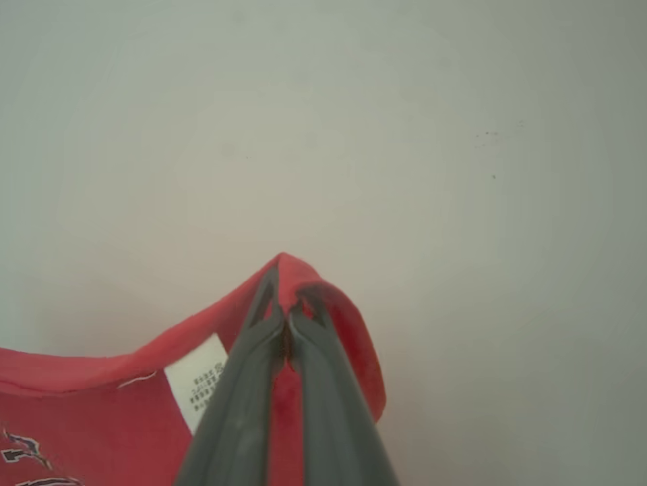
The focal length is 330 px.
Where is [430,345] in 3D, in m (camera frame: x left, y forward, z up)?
(-0.099, 0.305, -0.096)

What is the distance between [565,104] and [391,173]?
0.13m

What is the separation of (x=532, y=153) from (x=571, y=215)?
2.11 inches

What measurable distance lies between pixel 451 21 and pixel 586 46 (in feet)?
0.30

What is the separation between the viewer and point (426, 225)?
288mm

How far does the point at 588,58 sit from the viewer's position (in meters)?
0.23

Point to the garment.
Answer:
[38, 392]

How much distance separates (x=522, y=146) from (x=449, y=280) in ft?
0.38

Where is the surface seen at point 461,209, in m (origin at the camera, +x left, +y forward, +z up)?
(-0.112, 0.278, 0.027)

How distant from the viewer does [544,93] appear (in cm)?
24.7

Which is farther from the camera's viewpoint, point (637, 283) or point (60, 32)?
point (60, 32)

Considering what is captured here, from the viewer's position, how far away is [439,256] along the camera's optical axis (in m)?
0.29

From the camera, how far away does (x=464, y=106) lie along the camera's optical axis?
266 mm

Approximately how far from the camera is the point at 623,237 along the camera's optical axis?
237mm

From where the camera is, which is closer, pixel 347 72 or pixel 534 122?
pixel 534 122

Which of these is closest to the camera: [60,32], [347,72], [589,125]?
[589,125]

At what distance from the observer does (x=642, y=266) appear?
0.23 m

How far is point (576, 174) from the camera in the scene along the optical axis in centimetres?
24.4
